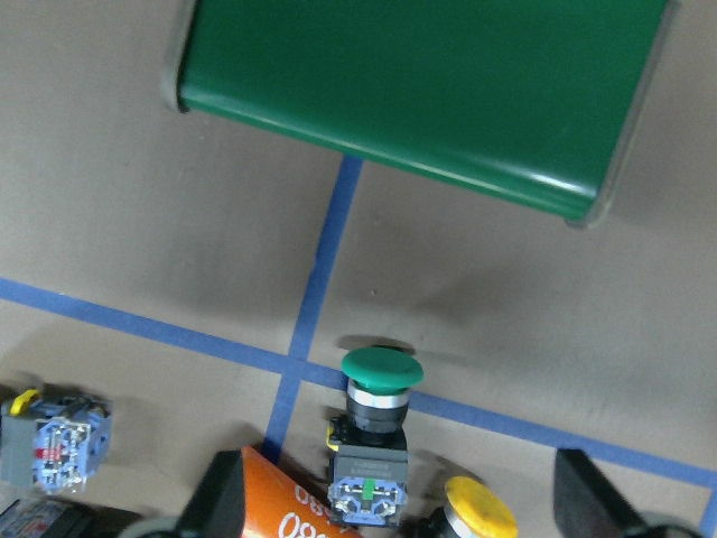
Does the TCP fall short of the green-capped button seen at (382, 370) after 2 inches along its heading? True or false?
true
